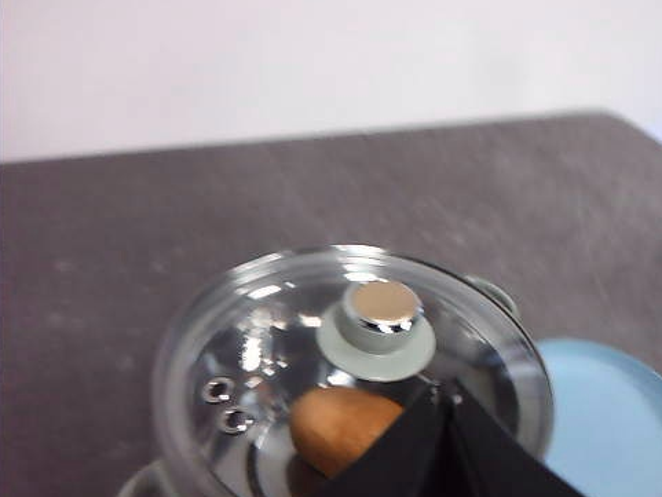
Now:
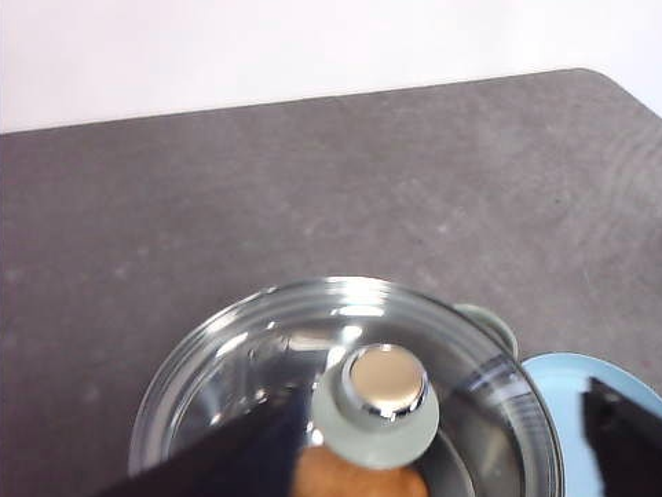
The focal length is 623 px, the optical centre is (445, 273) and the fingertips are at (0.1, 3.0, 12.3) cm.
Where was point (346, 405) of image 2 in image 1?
[347, 325]
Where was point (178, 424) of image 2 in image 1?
[200, 357]
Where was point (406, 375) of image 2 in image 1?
[402, 302]
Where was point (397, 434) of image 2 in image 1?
[392, 355]
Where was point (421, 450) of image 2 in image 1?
[415, 368]
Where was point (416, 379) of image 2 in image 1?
[411, 306]
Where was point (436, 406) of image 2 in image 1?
[430, 335]
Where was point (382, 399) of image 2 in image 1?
[380, 319]
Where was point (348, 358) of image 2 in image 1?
[351, 288]
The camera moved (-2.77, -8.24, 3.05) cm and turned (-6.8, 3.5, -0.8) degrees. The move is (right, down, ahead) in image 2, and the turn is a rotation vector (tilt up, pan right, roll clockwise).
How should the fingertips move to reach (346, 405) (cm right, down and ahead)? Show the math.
Match in image 1: (347, 325)
Lens distortion: small
Without the rotation = (347, 325) rotated by (6.8, -3.5, 0.8) degrees = (308, 249)
Disparity in y = 249 - 405 = -156 px
Pixels from centre = 249 - 273 = -24 px
Depth = (focal length * move down - pixels from centre * move ahead) / disparity = (623 * (-8.24) - (-24) * 3.05) / (-156) = (-5133.52 - (-73.2)) / (-156) = -5060.32 / (-156) = 32.4 cm
Right of the camera = (x - centre x) * depth / focal length = (346 - 445) * 32.4 / 623 = -5.1 cm
Down from the camera = (y - centre y) * depth / focal length = (405 - 273) * 32.4 / 623 = 6.9 cm
Offset = (right, down, depth) - fingertips = (-5.1, 6.9, 32.4) - (0.1, 3.0, 12.3) = (-5.2, 3.9, 20.1) cm
Between the fingers? no
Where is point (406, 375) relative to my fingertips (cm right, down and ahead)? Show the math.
Match in image 1: (402, 302)
Lens distortion: small
Without the rotation = (402, 302) rotated by (6.8, -3.5, 0.8) degrees = (364, 227)
Disparity in y = 227 - 375 = -148 px
Pixels from centre = 227 - 273 = -46 px
Depth = (focal length * move down - pixels from centre * move ahead) / disparity = (623 * (-8.24) - (-46) * 3.05) / (-148) = (-5133.52 - (-140.3)) / (-148) = -4993.22 / (-148) = 33.7 cm
Right of the camera = (x - centre x) * depth / focal length = (406 - 445) * 33.7 / 623 = -2.1 cm
Down from the camera = (y - centre y) * depth / focal length = (375 - 273) * 33.7 / 623 = 5.5 cm
Offset = (right, down, depth) - fingertips = (-2.1, 5.5, 33.7) - (0.1, 3.0, 12.3) = (-2.2, 2.5, 21.4) cm
Between the fingers? no
